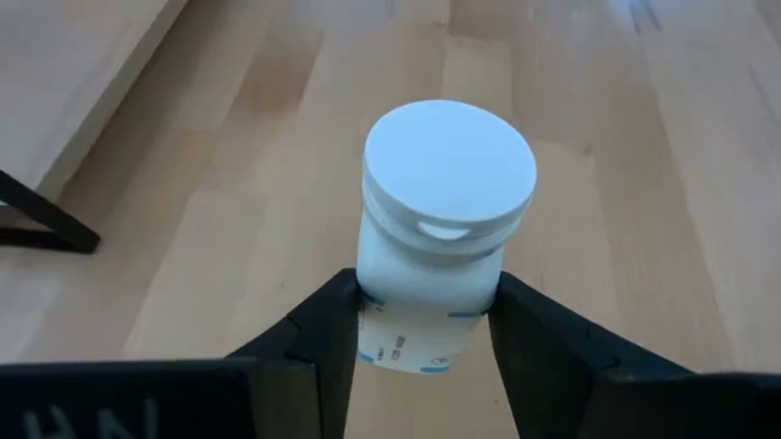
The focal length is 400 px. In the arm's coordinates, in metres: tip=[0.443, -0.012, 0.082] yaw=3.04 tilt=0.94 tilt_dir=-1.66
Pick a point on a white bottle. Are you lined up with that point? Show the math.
White bottle: pixel (448, 159)
Where the gripper would land if lowered straight down: (430, 291)
Offset right in the image ≈ 0.003 m
Offset up in the image ≈ 0.015 m
Image right, in the arm's axes = (cos(yaw), sin(yaw)) = (cos(3.04), sin(3.04)) = (-0.995, 0.101)
Image up, in the arm's axes = (-sin(yaw), cos(yaw)) = (-0.101, -0.995)
Move = offset right × image right + offset up × image up = 0.003 × (-0.995, 0.101) + 0.015 × (-0.101, -0.995) = (-0.005, -0.015) m
Target = tip + move = (0.443, -0.012) + (-0.005, -0.015) = (0.438, -0.027) m
Distance to move = √((-0.005)² + (-0.015)²) = 0.016 m
Lined up (within 0.02 m)? 0.016 < 0.02, so yes
